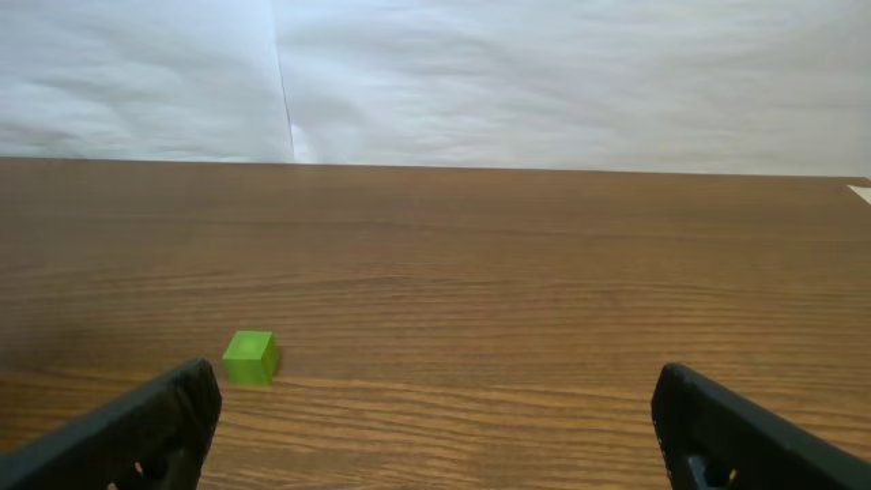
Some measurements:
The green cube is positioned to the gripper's left.
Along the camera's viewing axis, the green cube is 295 mm out.
